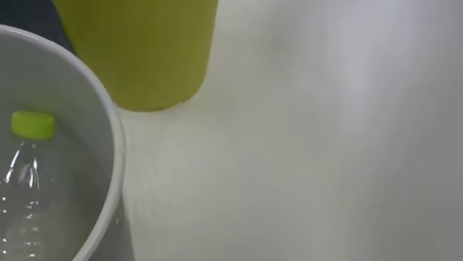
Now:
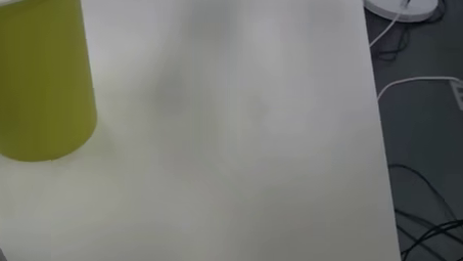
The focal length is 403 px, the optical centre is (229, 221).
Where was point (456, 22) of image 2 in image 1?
out of view
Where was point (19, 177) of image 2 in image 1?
[128, 126]
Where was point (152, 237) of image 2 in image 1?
[271, 212]
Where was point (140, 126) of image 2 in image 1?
[255, 77]
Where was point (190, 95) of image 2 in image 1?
[310, 44]
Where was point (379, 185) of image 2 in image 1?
out of view
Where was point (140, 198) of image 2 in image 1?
[257, 164]
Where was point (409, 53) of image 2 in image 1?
out of view
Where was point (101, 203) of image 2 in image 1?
[216, 165]
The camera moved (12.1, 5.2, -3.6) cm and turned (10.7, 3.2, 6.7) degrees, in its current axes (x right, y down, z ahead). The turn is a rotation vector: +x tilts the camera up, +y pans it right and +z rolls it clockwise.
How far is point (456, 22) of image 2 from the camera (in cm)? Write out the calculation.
Same point in image 1: out of view, so can't triangulate
Estimated depth ≈ 225.2 cm
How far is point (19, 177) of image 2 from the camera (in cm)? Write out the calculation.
Same point in image 1: (128, 126)
Lens distortion: small
Without the rotation = (128, 126) rotated by (-10.7, -3.2, -6.7) degrees = (100, 215)
Shift in x = 100 - 19 = 81 px
Pixels from centre = 100 - 229 = -129 px
Depth = (focal length · move right - pixels from centre · move ahead) / shift = (403 · 12.1 - (-129) · (-3.6)) / 81 = (4876.3 - 464.4) / 81 = 4411.9 / 81 = 54.5 cm
